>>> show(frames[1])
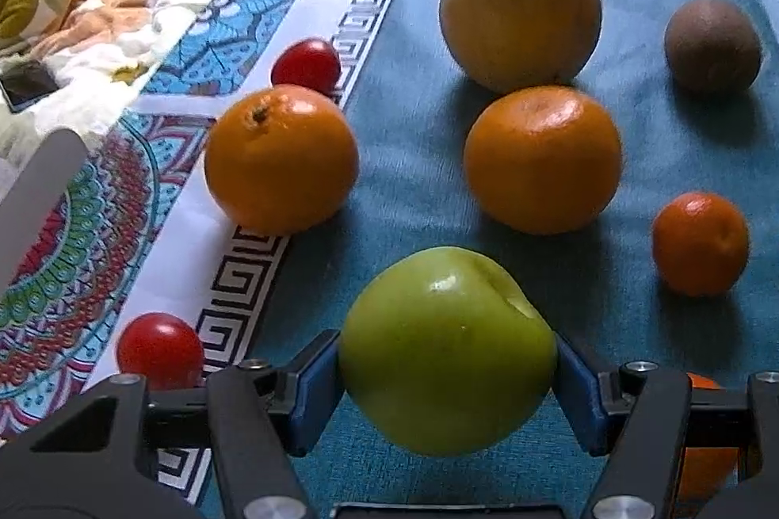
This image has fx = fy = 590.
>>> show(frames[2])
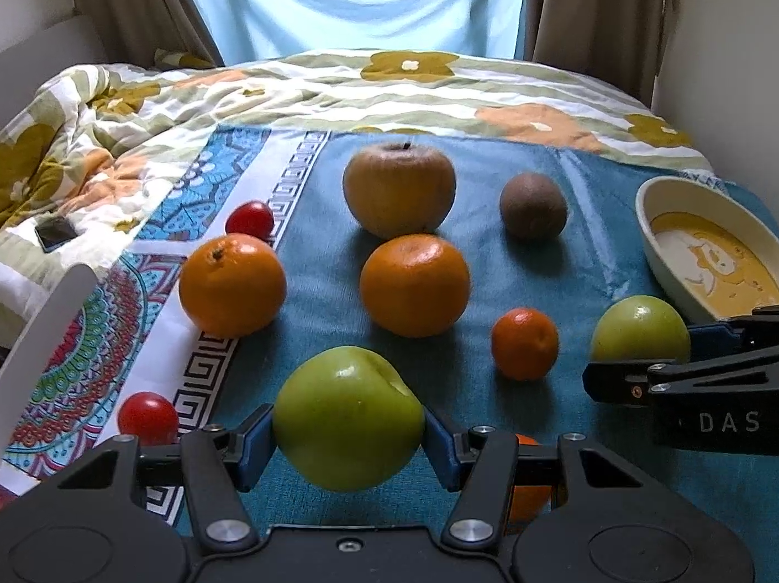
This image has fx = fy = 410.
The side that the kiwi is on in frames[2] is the right.
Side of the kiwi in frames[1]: right.
